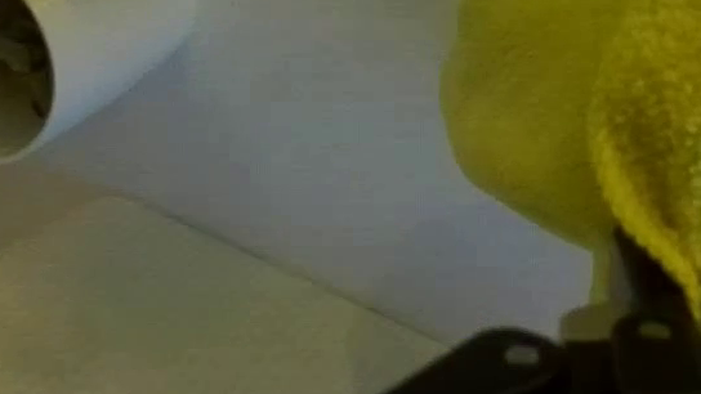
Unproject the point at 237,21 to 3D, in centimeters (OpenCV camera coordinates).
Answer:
(-4.9, -7.9, 43.2)

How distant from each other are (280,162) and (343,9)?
0.084 m

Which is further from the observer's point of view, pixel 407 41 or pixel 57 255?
pixel 57 255

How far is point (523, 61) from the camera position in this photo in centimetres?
16.2

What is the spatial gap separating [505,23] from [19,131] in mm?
262

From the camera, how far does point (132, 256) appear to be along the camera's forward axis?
0.448 m

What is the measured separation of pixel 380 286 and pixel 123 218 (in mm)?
126

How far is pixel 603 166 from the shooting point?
14.2 centimetres

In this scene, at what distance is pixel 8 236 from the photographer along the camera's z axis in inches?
21.39

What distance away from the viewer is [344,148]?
0.438 metres

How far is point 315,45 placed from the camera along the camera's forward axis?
0.422m

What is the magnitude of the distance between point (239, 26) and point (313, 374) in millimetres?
157

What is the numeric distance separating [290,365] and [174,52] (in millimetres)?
153

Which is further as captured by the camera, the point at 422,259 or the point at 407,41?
the point at 422,259

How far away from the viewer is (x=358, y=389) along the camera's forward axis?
40.7 centimetres

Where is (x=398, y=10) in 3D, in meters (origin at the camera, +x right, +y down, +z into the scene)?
(0.021, -0.079, 0.398)

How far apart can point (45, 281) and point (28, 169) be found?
4.61 inches

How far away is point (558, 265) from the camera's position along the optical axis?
0.419 metres

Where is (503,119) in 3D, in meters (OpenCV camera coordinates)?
(0.027, -0.014, 0.164)

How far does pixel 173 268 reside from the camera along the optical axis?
0.448m

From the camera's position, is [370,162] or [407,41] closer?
[407,41]
